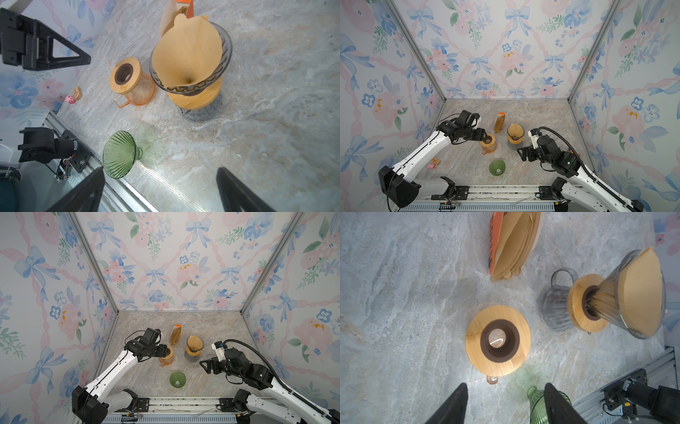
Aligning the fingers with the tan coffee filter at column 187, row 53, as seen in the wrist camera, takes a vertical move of 72 millimetres up.
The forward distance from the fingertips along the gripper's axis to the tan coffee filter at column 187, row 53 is 151 millimetres.
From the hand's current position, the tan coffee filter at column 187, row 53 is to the right.
